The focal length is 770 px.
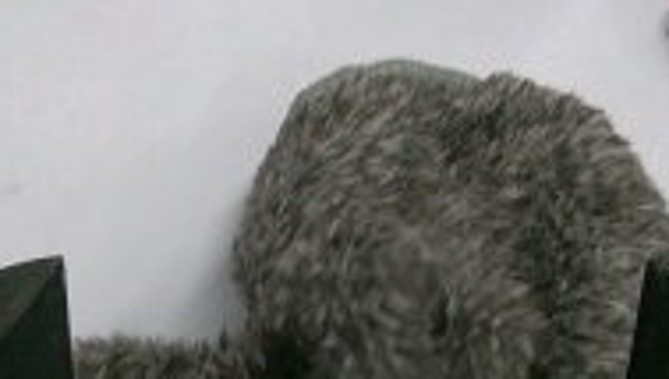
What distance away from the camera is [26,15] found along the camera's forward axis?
24.0 cm

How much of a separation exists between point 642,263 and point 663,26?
0.126 m

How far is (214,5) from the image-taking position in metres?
0.248

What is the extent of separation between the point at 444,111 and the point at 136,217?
0.086m

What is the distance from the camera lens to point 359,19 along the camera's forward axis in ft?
0.817

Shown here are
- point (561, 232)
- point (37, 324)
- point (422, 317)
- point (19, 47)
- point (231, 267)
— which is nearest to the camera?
point (37, 324)

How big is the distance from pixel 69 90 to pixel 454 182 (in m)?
0.118

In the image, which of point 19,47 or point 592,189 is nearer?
point 592,189

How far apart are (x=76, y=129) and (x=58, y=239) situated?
1.43 inches

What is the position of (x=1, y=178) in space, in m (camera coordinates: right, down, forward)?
(-0.091, -0.003, 0.206)

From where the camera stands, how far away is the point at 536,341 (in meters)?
0.115

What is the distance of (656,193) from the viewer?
17.2 cm

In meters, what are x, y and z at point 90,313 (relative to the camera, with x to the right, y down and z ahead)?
(-0.061, 0.031, 0.185)

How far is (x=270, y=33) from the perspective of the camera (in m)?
0.243

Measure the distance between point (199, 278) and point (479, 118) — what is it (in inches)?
3.24

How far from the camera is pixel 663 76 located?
243mm

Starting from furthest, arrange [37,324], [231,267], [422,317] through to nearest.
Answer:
1. [231,267]
2. [422,317]
3. [37,324]

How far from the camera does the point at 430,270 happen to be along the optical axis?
111mm

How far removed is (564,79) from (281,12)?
90mm

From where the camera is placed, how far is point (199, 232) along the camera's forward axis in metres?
0.201

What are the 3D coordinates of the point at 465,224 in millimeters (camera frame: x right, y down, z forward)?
(26, 7, 159)

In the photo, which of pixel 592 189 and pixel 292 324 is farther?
pixel 592 189

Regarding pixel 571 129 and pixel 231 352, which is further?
pixel 571 129
